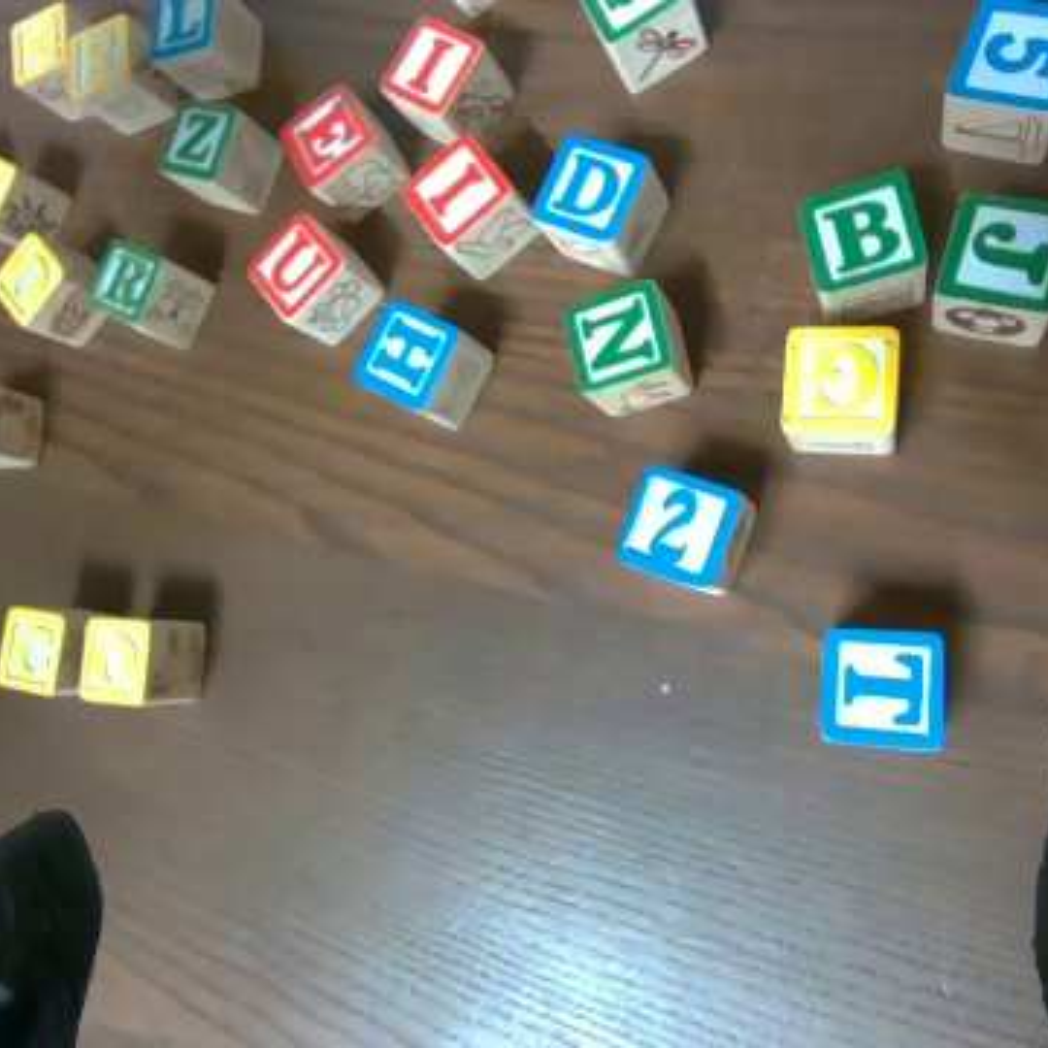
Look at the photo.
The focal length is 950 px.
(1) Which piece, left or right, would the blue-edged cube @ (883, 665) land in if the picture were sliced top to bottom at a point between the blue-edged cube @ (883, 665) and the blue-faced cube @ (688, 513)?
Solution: right
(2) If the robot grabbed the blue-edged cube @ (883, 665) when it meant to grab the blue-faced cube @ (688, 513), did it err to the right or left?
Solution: right
